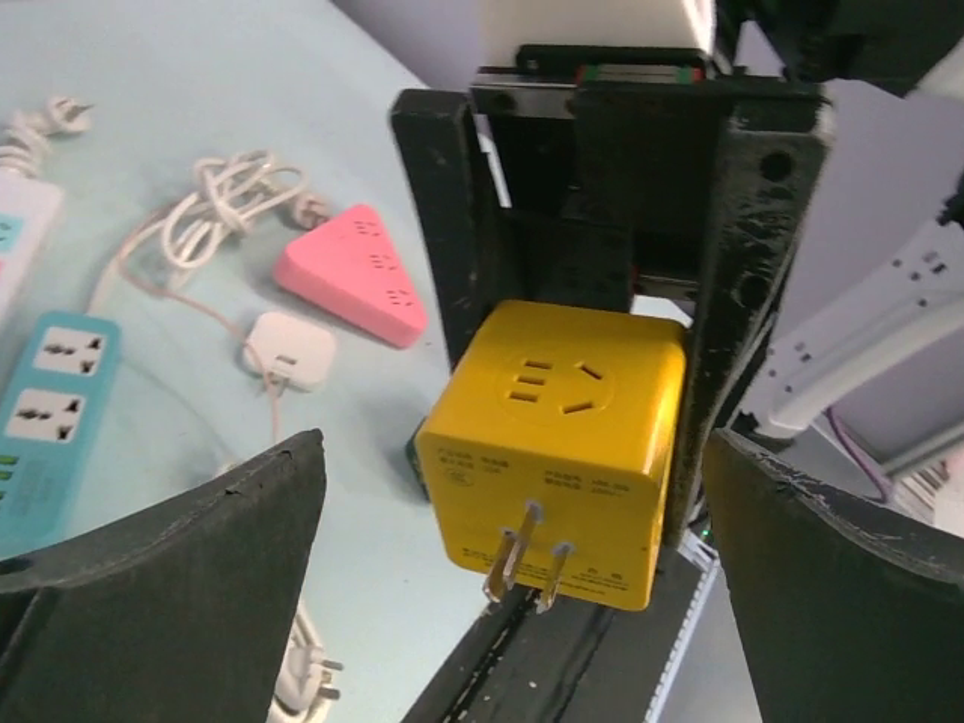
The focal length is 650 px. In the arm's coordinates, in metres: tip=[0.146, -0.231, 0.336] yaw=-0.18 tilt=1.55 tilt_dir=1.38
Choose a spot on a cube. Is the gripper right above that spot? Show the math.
Cube: at (561, 445)
Going straight down, the gripper lands at: (509, 447)
Error right in the image ≈ 0.010 m
Error up in the image ≈ 0.000 m
Image right, in the arm's axes = (cos(yaw), sin(yaw)) = (cos(-0.18), sin(-0.18)) = (0.984, -0.179)
Image up, in the arm's axes = (-sin(yaw), cos(yaw)) = (0.179, 0.984)
Move = error right × image right + error up × image up = 0.010 × (0.984, -0.179) + 0.000 × (0.179, 0.984) = (0.010, -0.002) m
Goal = tip + move = (0.146, -0.231) + (0.010, -0.002) = (0.156, -0.233) m
Length of the move = √(0.010² + (-0.002)²) = 0.010 m
Lined up (within 0.02 m)? 0.010 < 0.02, so yes
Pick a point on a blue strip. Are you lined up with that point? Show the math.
Blue strip: at (33, 430)
Going straight down, the gripper lands at: (509, 447)
Error right in the image ≈ -0.172 m
Error up in the image ≈ 0.131 m
Image right, in the arm's axes = (cos(yaw), sin(yaw)) = (cos(-0.18), sin(-0.18)) = (0.984, -0.179)
Image up, in the arm's axes = (-sin(yaw), cos(yaw)) = (0.179, 0.984)
Move = error right × image right + error up × image up = -0.172 × (0.984, -0.179) + 0.131 × (0.179, 0.984) = (-0.146, 0.160) m
Goal = tip + move = (0.146, -0.231) + (-0.146, 0.160) = (0.000, -0.071) m
Length of the move = √((-0.146)² + 0.160²) = 0.217 m
Lined up (within 0.02 m)? 0.217 ≥ 0.02, so no
